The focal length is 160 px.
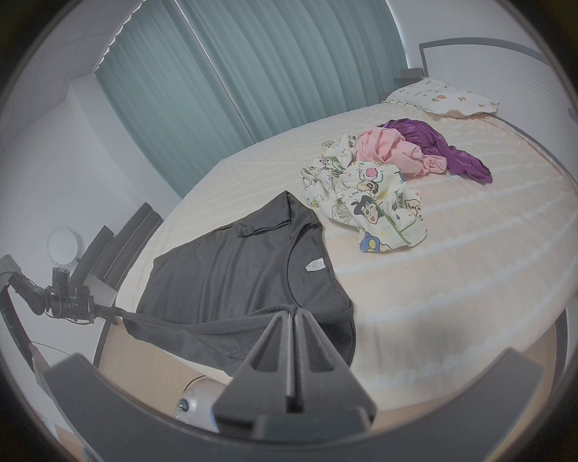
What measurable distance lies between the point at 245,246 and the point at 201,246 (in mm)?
175

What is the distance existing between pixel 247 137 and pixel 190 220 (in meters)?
1.368

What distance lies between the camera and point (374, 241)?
0.207m

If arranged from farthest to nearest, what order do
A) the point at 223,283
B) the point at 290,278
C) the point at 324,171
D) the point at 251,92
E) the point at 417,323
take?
1. the point at 251,92
2. the point at 324,171
3. the point at 223,283
4. the point at 290,278
5. the point at 417,323

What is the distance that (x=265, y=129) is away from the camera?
4.796 feet

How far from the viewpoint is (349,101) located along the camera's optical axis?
1.162 metres

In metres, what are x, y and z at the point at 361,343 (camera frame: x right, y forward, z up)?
(0.085, 0.148, -0.131)

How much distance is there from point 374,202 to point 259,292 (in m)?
0.228

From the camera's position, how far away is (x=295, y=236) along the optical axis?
0.292 m

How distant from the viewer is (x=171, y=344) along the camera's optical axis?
21.7 cm

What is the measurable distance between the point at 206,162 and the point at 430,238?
2.307m

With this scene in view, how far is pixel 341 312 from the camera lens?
0.584 feet

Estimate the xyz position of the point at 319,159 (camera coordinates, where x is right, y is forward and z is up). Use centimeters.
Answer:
(8.5, 40.0, 19.6)

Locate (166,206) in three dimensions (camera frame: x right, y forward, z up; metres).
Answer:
(-1.946, 2.085, 0.401)

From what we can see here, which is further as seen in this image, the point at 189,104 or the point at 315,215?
the point at 189,104

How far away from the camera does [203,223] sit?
53.2cm

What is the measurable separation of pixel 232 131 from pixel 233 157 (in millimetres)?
610

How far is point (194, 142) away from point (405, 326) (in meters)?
2.355

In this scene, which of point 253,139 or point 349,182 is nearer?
point 349,182

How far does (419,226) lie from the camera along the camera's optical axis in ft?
0.601

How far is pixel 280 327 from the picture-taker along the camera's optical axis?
0.230 ft

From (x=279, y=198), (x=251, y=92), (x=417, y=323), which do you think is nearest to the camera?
(x=417, y=323)

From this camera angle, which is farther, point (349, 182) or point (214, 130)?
point (214, 130)
